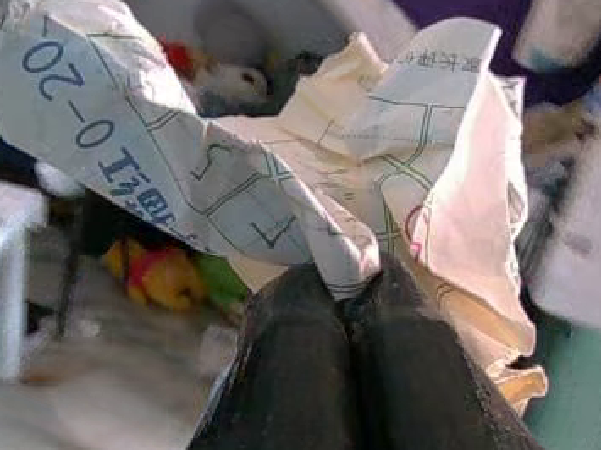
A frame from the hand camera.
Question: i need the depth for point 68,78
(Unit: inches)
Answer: 3.8 in

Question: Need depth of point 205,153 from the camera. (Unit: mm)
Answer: 90 mm

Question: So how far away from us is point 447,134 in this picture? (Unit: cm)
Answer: 11.3 cm

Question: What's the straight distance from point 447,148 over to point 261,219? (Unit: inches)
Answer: 1.4 in

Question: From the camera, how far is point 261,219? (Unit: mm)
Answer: 91 mm

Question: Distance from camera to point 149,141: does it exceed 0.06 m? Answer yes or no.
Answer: yes

